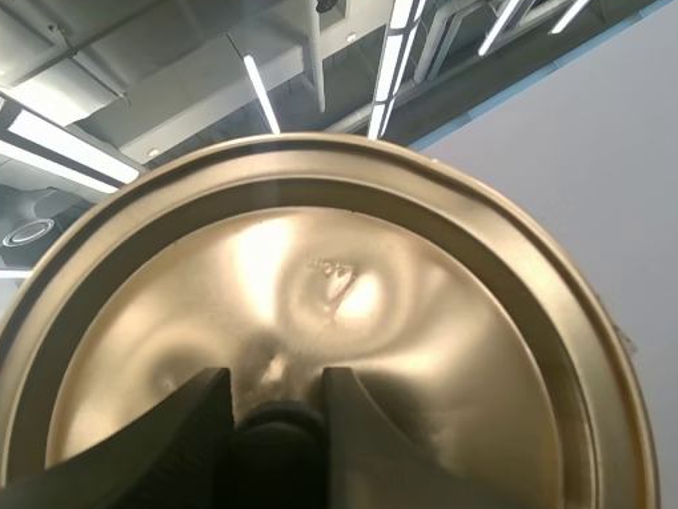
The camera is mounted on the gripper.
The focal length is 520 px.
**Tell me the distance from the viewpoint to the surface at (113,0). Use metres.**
1.90 meters

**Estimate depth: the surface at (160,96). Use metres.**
3.13 meters

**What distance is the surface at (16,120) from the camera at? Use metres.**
1.87 meters

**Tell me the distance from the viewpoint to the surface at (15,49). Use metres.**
1.90 meters

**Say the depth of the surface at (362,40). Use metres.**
4.16 meters

